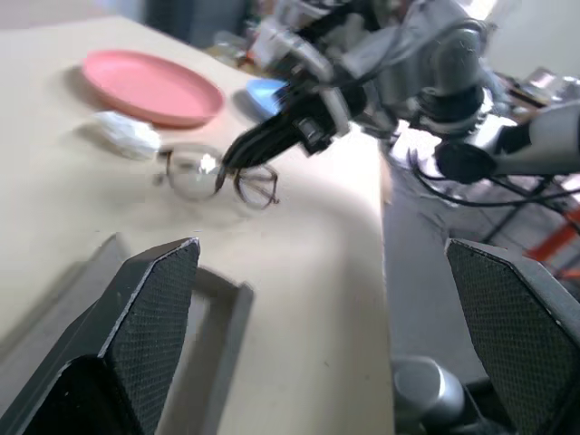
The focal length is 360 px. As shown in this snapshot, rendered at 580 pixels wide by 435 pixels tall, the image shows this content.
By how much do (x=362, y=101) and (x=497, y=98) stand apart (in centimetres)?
19.9

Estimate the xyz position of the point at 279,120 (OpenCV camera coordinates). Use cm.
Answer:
(-0.8, -8.0, 29.1)

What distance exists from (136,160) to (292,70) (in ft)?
0.678

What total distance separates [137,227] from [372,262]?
0.817 feet

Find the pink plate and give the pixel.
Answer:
(149, 87)

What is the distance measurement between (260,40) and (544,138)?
0.996 feet

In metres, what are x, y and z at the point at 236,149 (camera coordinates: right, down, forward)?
(-0.044, -0.059, 0.299)

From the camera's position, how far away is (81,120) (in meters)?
0.400

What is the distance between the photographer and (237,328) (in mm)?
239

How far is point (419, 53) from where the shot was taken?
0.943 ft

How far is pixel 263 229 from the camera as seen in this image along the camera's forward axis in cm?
37.3

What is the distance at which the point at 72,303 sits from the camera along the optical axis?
210 mm

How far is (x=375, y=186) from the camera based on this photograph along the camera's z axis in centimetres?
56.5

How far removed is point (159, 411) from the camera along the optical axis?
7.1cm

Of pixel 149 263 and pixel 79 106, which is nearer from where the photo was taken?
pixel 149 263

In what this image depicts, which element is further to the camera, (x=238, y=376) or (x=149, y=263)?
(x=238, y=376)

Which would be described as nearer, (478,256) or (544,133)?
(478,256)

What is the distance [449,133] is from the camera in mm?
370
